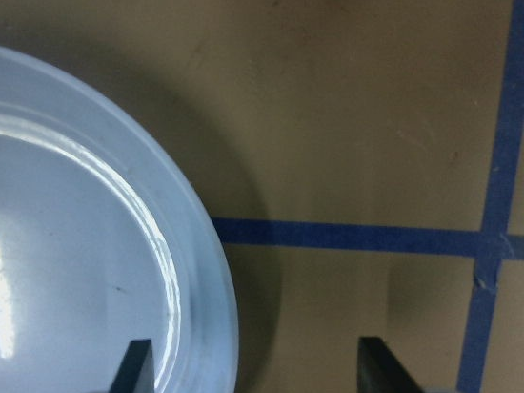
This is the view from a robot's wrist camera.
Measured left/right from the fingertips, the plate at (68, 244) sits 0.07m left.
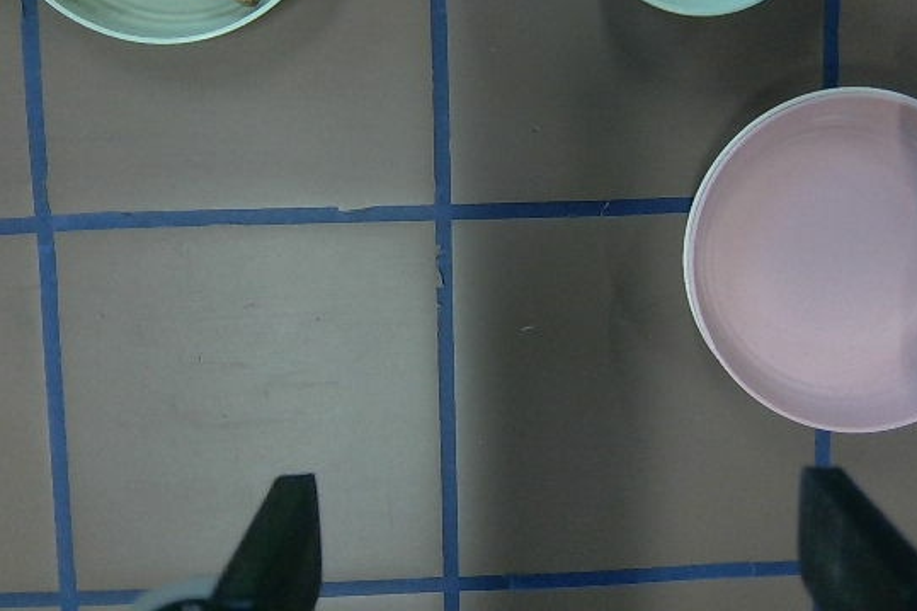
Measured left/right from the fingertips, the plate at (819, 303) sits 0.19m right.
